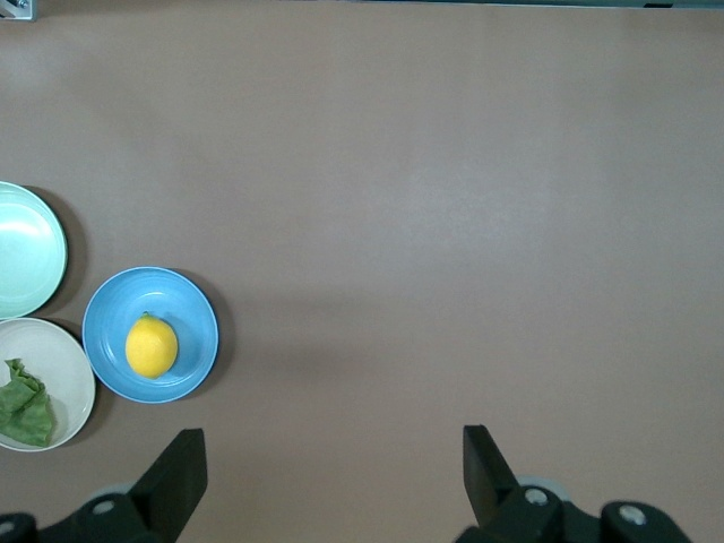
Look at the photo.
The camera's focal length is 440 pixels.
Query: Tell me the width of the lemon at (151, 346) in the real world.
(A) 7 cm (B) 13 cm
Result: A
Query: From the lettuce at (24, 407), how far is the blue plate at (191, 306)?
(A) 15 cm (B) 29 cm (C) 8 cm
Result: B
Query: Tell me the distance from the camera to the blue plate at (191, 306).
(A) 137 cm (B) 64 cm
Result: B
